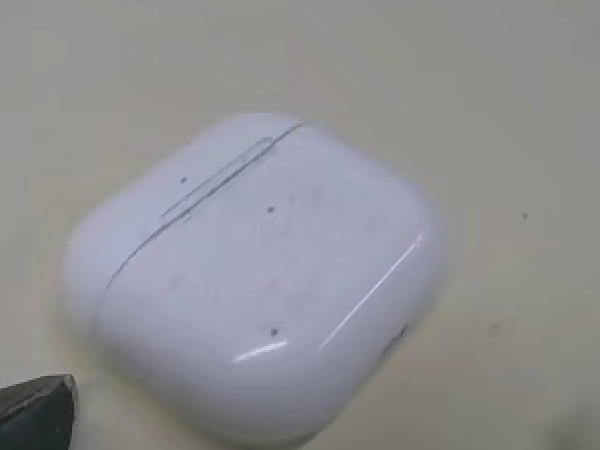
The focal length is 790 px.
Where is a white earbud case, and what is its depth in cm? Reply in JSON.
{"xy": [254, 275], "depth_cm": 10.6}
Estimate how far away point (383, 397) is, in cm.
11.7
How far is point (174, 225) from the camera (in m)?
0.11
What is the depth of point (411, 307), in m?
0.11
